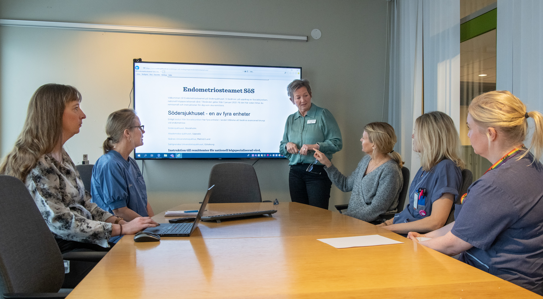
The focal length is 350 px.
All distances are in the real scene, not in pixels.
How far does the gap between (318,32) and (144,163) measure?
242cm

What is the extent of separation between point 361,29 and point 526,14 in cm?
198

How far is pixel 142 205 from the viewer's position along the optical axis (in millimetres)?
2301

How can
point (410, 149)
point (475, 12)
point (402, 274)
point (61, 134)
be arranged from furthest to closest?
1. point (410, 149)
2. point (475, 12)
3. point (61, 134)
4. point (402, 274)

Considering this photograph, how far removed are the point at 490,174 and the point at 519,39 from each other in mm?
1768

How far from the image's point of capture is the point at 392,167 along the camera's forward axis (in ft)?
7.33

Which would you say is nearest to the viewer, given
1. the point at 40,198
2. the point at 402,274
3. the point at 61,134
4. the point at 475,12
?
the point at 402,274

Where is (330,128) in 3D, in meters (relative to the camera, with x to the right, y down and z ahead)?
(0.58, -0.21, 3.50)

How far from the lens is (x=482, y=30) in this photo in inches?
114

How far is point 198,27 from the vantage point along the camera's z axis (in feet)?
12.6

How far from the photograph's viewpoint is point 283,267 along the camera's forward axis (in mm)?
1012

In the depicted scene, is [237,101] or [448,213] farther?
[237,101]

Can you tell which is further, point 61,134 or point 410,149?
point 410,149

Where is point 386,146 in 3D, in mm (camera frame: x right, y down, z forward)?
(770, -23, 2365)

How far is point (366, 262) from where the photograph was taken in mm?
1055

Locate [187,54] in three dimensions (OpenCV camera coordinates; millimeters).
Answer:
(-908, -1024, 3809)

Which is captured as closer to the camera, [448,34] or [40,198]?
[40,198]

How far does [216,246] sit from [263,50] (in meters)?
3.05

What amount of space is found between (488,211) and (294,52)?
10.4 ft

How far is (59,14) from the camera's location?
3646 mm

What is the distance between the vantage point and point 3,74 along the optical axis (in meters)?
3.58

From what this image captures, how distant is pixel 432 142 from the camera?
1950 mm

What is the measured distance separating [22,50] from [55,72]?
370mm
